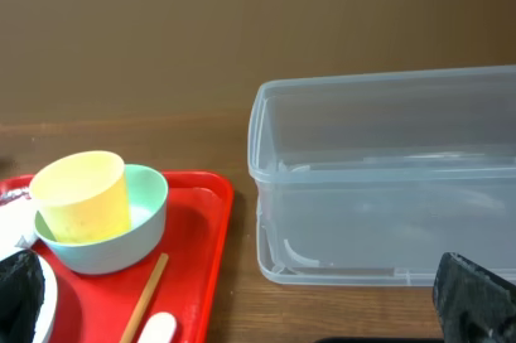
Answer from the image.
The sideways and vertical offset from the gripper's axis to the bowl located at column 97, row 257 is 0.113 metres left and 0.162 metres down.
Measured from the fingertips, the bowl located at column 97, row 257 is 0.266 metres away.
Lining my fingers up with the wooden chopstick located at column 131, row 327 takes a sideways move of 0.078 metres left.
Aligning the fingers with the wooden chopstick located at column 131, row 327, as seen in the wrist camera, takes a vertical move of 0.185 metres down.
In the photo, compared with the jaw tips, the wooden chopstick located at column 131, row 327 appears lower.
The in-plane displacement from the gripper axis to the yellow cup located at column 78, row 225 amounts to 0.123 metres left and 0.130 metres down.
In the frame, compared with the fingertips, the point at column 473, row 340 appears lower.
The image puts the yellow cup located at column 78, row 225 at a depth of 0.312 metres.
